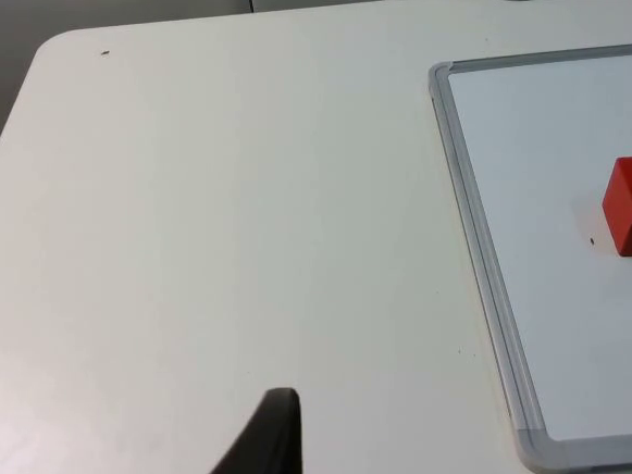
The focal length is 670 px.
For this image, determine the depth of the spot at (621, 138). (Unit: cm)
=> Approximately 54.7 centimetres.
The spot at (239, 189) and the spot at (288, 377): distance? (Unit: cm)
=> Straight line: 18.4 centimetres.
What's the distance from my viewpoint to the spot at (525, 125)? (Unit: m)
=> 0.569 metres, roughly.
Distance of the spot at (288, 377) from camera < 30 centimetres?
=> no
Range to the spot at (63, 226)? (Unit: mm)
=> Looks like 543 millimetres.
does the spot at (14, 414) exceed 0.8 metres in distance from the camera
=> no
